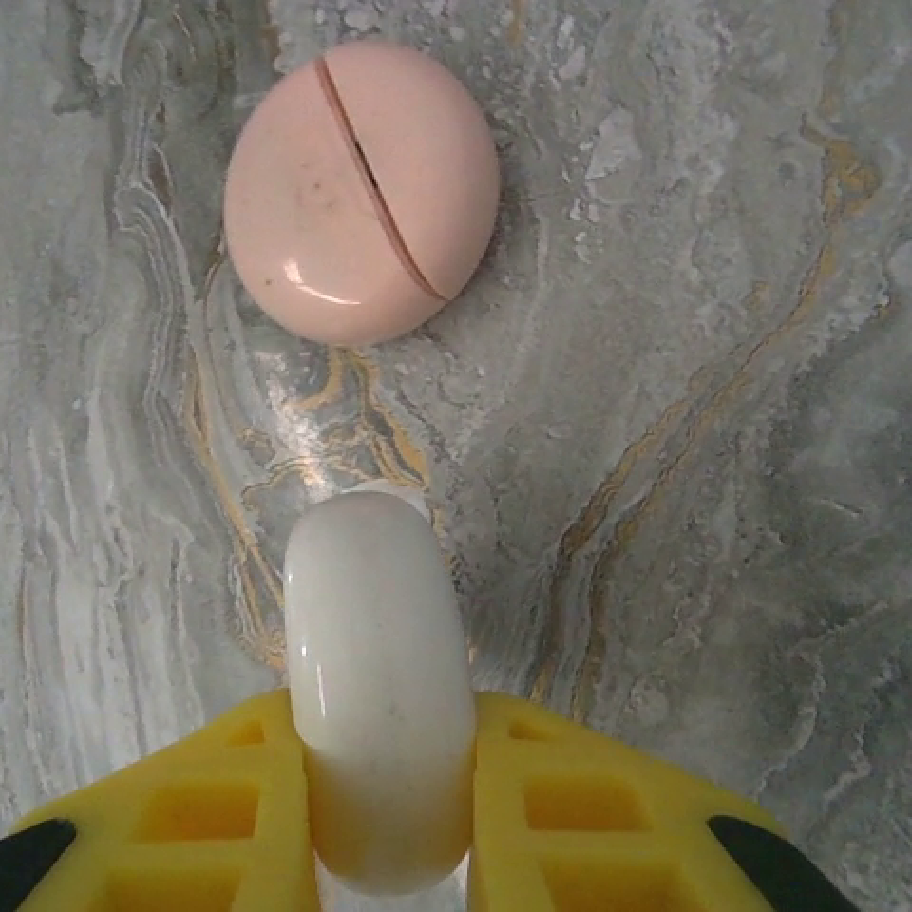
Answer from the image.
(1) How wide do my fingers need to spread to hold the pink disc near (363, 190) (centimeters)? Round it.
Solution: 5 centimeters
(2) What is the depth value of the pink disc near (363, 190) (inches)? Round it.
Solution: 5 inches
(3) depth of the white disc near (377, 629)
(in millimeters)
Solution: 77 millimeters
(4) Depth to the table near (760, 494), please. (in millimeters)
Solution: 109 millimeters
